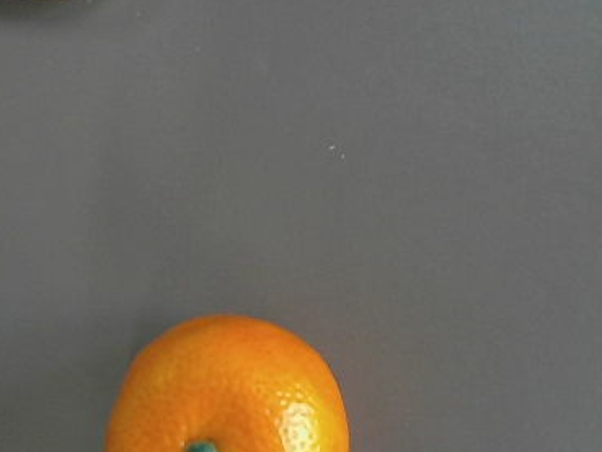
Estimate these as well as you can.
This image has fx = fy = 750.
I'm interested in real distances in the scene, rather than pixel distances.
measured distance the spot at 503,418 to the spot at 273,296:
8.6 centimetres.
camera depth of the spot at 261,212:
26.4 centimetres.
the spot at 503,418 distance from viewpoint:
24.5 centimetres.
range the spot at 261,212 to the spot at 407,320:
6.2 centimetres.
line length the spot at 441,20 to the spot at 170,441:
16.6 centimetres.
